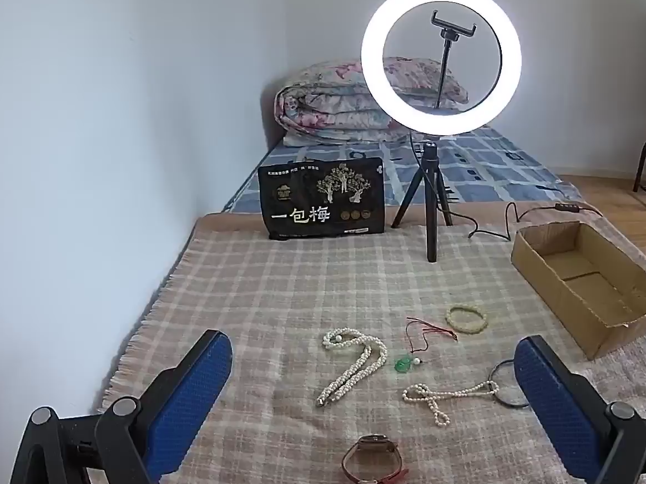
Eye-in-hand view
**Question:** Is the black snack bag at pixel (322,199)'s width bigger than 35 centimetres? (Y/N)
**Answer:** N

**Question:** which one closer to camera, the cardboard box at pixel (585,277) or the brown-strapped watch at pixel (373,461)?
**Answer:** the brown-strapped watch

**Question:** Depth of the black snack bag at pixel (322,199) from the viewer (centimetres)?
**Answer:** about 63.2 centimetres

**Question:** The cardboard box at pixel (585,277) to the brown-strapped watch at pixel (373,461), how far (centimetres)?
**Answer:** about 46.3 centimetres

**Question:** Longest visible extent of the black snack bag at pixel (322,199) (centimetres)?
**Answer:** about 23.5 centimetres

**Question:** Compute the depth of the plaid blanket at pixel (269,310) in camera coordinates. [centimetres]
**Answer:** about 47.8 centimetres

